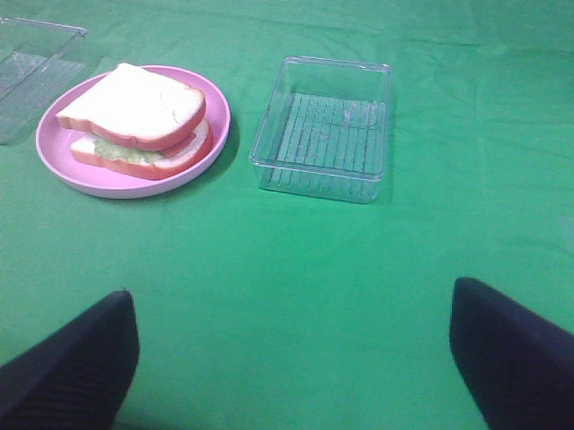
Input: Is point <179, 266> less than 720 millimeters away from where the picture was taken? Return a boolean.
Output: true
Input: Please tell me the depth of point <143, 304> as seen from the camera. Roughly is fine. Tell me briefly.
Output: 384 millimeters.
Input: From the camera's viewpoint, is point <330, 369> closer in than point <442, 114>? Return a boolean.
Output: true
Input: which is deeper point <374, 356> or point <196, 213>
Tell me briefly.
Output: I'd go with point <196, 213>.
Input: If I'm looking through this camera, how far away is point <404, 276>? Roughly is fine. Tell me briefly.
Output: Point <404, 276> sits about 404 millimeters away.
Input: In the actual world, point <374, 356> is how far from point <196, 213>? Roughly is fine. Tell me briefly.
Output: ~214 millimeters
Input: Quick check: how far is point <143, 304> from point <179, 266>? Roughly is fine. Tell me briefly.
Output: It's about 45 millimeters.
